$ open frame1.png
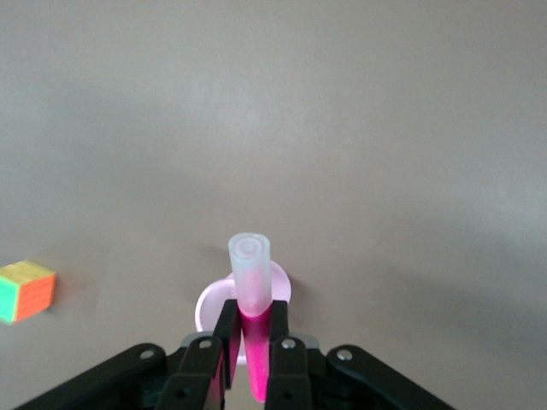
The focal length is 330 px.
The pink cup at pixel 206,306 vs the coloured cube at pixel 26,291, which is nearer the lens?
pink cup
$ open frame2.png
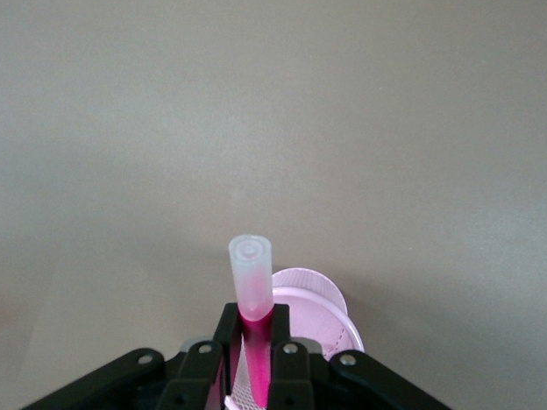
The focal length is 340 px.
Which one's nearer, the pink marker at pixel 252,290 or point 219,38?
pink marker at pixel 252,290
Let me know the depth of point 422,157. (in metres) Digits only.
0.277
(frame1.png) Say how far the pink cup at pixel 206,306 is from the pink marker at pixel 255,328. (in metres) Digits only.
0.230
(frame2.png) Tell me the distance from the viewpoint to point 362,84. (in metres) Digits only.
0.286
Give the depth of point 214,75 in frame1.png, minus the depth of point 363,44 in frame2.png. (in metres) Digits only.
0.126
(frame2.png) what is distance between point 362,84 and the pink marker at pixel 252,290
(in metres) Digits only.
0.220
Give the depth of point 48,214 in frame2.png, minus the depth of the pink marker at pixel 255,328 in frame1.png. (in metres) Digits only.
0.169
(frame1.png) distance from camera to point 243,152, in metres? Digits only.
0.416
